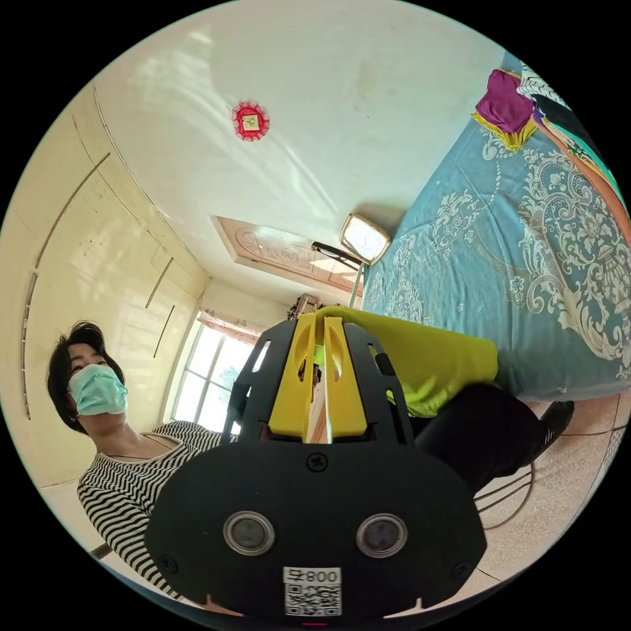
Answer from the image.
Input: Work out how far pixel (204, 194) is from the camera's viewpoint.
(A) 1.57 m (B) 0.85 m
Output: (A)
Input: Distance between pixel (238, 255) and pixel (338, 154) please
(A) 2.65 m (B) 1.60 m (C) 4.37 m
Output: (A)
Input: If I'm looking through this camera, how far away is pixel (424, 246)?
(A) 0.82 m (B) 1.21 m
Output: (A)
Input: I'd like to know which is nearer the camera: pixel (390, 237) or pixel (338, 154).
(A) pixel (338, 154) (B) pixel (390, 237)
Output: (A)
Input: What's the depth of pixel (231, 332) in this frame?
(A) 3.98 m (B) 2.51 m
Output: (A)
Input: How much distance separates the camera from pixel (238, 255)?
(A) 0.46 m (B) 1.62 m (C) 0.86 m (D) 3.06 m
Output: (D)
